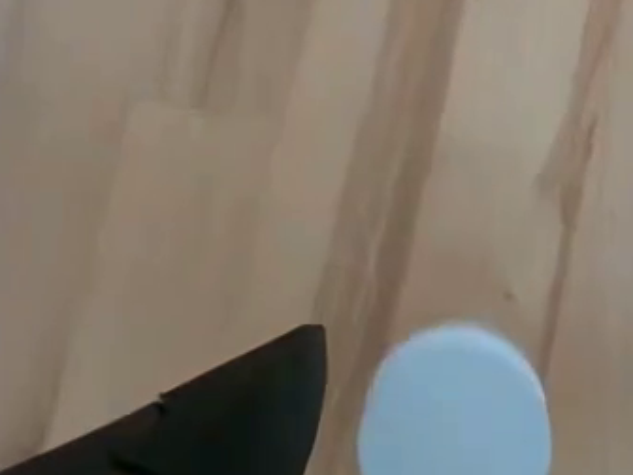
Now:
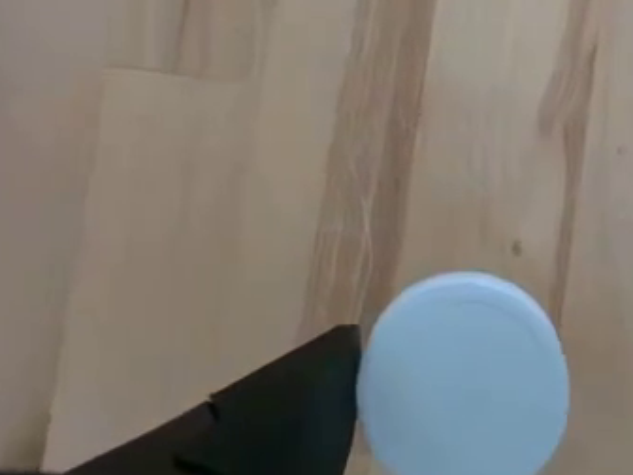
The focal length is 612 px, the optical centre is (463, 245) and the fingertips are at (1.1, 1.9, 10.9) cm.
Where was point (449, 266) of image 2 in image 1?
[448, 309]
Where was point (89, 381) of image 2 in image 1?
[89, 394]
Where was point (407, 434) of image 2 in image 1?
out of view
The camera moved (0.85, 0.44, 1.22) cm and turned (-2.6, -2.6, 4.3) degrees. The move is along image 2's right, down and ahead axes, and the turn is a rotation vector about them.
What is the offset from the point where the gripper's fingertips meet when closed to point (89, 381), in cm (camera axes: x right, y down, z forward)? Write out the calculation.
Same point in image 1: (89, 394)
Lens distortion: small
Corrected for the turn = (89, 394) rotated by (2.6, 2.6, -4.3) degrees = (140, 387)
Shift in x = 140 - 89 = 51 px
Pixels from centre = 140 - 463 = -323 px
Depth = (focal length * move right - pixels from centre * move ahead) / shift = (612 * 0.85 - (-323) * 1.22) / 51 = (520.2 - (-394.06)) / 51 = 914.26 / 51 = 17.9 cm
Right of the camera ≈ -11.1 cm
Down from the camera ≈ 4.0 cm
From the fingertips = (right, down, depth) - fingertips = (-11.1, 4.0, 17.9) - (1.1, 1.9, 10.9) = (-12.2, 2.1, 7.0) cm
Would the fingertips close on that exact spot? no
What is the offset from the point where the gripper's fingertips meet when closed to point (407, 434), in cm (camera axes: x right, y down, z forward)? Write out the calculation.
Same point in image 1: out of view, so can't triangulate
Depth ≈ 9.8 cm
Right of the camera = (x - centre x) * depth / focal length = (407 - 463) * 9.8 / 612 = -0.9 cm
Down from the camera = (y - centre y) * depth / focal length = (434 - 245) * 9.8 / 612 = 3.0 cm
From the fingertips = (right, down, depth) - fingertips = (-0.9, 3.0, 9.8) - (1.1, 1.9, 10.9) = (-2.0, 1.1, -1.1) cm
Would the fingertips close on that exact spot? yes
